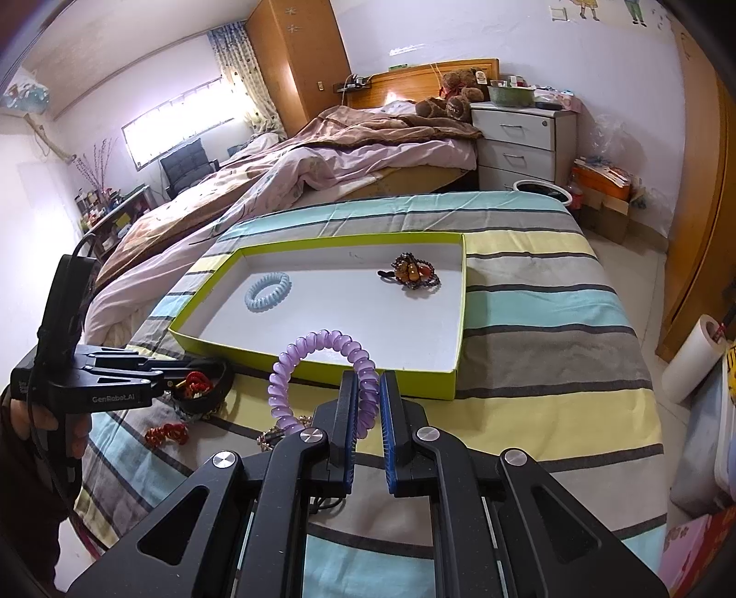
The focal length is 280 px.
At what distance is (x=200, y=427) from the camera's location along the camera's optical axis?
19.3 centimetres

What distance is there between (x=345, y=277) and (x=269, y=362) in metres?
0.12

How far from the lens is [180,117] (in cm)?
187.3

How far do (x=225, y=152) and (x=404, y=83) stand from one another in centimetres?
189.4

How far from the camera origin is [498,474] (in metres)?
0.06

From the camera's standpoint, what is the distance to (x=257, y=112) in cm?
218.9

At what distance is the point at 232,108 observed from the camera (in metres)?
2.14

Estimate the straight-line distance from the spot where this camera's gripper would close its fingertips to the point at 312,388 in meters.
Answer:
0.09

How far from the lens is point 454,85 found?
1064 millimetres

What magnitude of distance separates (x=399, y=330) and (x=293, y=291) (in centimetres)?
12.8

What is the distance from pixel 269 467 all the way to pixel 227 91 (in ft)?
10.79

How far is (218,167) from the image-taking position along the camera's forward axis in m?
2.08

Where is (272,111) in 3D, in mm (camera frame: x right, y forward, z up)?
(-941, 2229, 1991)

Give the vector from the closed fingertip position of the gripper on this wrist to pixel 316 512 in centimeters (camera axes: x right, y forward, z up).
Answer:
(-3.0, 0.3, -8.2)

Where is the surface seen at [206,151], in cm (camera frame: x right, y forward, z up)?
(-160.9, 220.6, 159.0)

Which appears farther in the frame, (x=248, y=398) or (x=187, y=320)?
(x=187, y=320)

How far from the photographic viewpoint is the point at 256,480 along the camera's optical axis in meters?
0.06

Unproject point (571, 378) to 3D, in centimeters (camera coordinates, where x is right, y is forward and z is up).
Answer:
(14.0, 15.1, -4.7)

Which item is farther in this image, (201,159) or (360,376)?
(201,159)

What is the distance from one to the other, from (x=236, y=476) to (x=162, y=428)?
7.88 inches

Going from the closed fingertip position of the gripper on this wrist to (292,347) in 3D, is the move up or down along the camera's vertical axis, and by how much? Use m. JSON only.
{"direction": "up", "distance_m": 0.019}

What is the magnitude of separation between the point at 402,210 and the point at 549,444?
13.14 inches

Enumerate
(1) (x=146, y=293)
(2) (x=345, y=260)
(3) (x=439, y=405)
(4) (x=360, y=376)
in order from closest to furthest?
(4) (x=360, y=376) → (3) (x=439, y=405) → (2) (x=345, y=260) → (1) (x=146, y=293)

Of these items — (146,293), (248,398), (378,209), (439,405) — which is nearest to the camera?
(439,405)

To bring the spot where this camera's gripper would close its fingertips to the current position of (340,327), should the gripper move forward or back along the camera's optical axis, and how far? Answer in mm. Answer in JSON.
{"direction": "forward", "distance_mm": 109}

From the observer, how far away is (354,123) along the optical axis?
1.57 m

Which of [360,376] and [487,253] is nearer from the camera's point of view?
[360,376]
